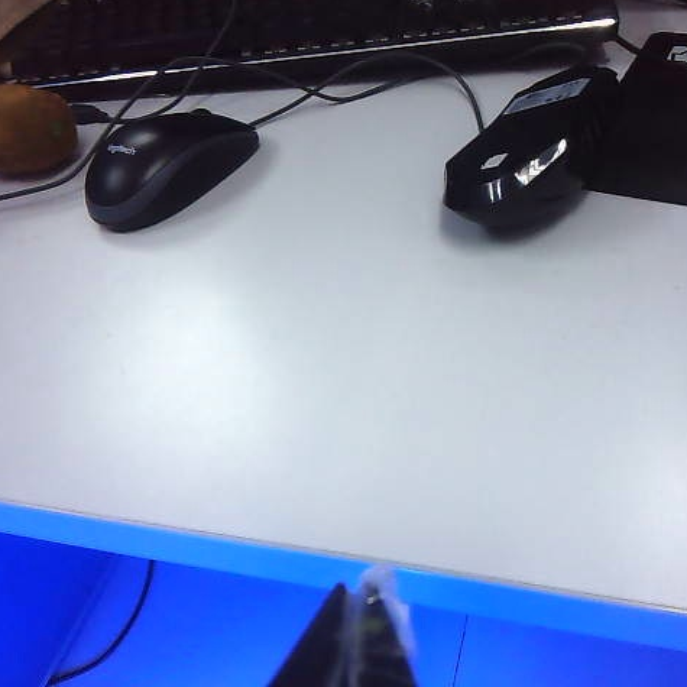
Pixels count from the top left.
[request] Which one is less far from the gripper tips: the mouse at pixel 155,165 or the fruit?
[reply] the mouse
